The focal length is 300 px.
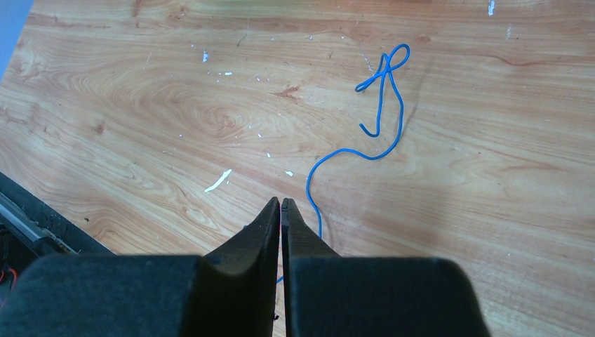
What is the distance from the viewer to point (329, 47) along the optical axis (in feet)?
0.824

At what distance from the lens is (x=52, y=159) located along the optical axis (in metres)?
0.406

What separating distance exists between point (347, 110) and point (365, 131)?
2.3 centimetres

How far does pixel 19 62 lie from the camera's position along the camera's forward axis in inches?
20.37

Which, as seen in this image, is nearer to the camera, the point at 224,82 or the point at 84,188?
the point at 224,82

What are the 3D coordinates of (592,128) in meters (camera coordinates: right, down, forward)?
(0.165, -0.021, 0.166)

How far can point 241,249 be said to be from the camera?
0.273ft

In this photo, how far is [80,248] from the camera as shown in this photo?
348mm

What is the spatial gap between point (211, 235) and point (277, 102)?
130 mm

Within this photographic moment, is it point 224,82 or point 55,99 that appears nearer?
point 224,82

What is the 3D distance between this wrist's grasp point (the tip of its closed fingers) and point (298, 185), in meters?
0.088

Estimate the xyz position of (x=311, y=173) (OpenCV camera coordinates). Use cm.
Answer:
(1.3, 0.5, 23.4)

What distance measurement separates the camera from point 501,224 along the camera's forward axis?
0.175 metres

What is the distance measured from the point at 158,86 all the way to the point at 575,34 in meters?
0.359

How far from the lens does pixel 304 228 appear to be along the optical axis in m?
0.102

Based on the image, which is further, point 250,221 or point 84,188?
point 84,188

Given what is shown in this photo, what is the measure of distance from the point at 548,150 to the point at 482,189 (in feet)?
0.135

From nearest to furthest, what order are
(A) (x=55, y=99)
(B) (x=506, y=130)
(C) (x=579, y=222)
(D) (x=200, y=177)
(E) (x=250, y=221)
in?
(C) (x=579, y=222) < (B) (x=506, y=130) < (E) (x=250, y=221) < (D) (x=200, y=177) < (A) (x=55, y=99)

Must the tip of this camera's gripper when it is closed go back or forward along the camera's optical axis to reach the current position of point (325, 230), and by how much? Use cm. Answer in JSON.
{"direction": "forward", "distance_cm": 7.1}

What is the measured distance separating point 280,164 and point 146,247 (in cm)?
16.2

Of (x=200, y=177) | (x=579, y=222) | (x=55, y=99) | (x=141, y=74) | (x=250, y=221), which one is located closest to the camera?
(x=579, y=222)

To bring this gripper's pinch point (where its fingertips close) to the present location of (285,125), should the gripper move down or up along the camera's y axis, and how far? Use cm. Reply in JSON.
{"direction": "up", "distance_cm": 5.4}

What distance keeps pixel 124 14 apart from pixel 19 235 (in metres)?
0.323

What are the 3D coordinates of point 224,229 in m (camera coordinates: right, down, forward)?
(-0.060, 0.054, 0.258)

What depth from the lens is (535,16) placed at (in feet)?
0.622

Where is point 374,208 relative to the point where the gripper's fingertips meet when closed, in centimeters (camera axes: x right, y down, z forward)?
(6.1, 0.9, 5.9)

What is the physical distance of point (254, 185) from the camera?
0.255 meters
